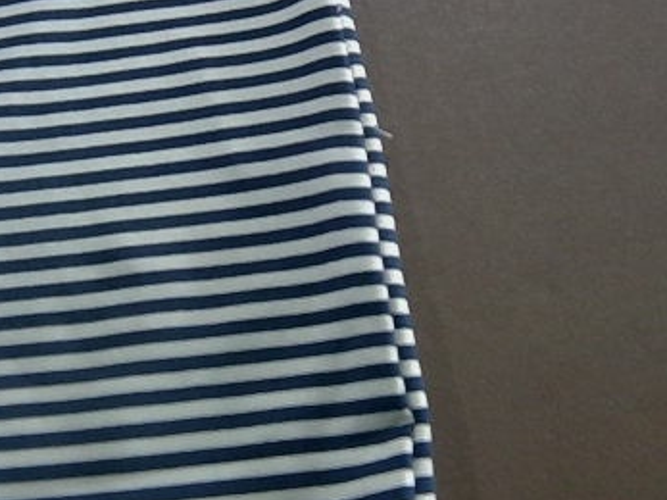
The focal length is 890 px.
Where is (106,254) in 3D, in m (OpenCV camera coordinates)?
(-0.050, 0.001, 0.195)

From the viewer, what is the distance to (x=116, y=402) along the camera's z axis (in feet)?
0.607

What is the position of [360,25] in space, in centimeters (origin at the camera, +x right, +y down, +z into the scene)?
(0.7, -5.4, 21.1)

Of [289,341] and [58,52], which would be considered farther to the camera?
[58,52]

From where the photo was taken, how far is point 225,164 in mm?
199

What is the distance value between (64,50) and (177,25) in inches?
1.11

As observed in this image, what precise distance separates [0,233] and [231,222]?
52 millimetres

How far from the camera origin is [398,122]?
0.667 feet

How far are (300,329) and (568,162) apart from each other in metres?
0.070

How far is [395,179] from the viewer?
0.653 ft

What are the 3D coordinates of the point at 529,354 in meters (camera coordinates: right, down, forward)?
(0.040, 0.021, 0.186)

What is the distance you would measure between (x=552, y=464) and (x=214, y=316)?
7.4cm

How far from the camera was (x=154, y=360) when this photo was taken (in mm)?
187

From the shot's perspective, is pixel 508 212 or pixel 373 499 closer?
pixel 373 499

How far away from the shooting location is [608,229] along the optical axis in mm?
193

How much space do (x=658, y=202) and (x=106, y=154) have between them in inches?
4.85

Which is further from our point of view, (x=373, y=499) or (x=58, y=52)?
(x=58, y=52)

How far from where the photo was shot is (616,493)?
17.8 cm

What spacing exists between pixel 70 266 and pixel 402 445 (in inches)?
3.20

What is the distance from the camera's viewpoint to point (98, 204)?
198mm

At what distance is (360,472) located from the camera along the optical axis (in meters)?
0.178
